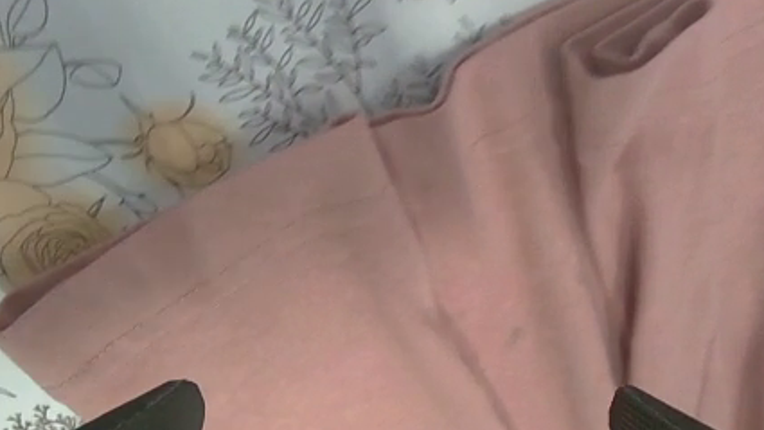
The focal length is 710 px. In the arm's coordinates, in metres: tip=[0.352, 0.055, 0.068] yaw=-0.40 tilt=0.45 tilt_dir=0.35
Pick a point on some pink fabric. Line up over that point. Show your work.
Pink fabric: at (410, 306)
Going straight down, the gripper lands at: (341, 285)
Gap right in the picture ≈ 0.021 m
Gap up in the picture ≈ -0.013 m
Picture right, in the arm's axes = (cos(yaw), sin(yaw)) = (cos(-0.40), sin(-0.40)) = (0.921, -0.389)
Picture up, in the arm's axes = (-sin(yaw), cos(yaw)) = (0.389, 0.921)
Move = gap right × picture right + gap up × picture up = 0.021 × (0.921, -0.389) + (-0.013) × (0.389, 0.921) = (0.014, -0.020) m
Target = tip + move = (0.352, 0.055) + (0.014, -0.020) = (0.366, 0.035) m
Length of the move = √(0.014² + (-0.020)²) = 0.024 m
Lined up to begin with (within 0.02 m)? 0.024 ≥ 0.02, so no
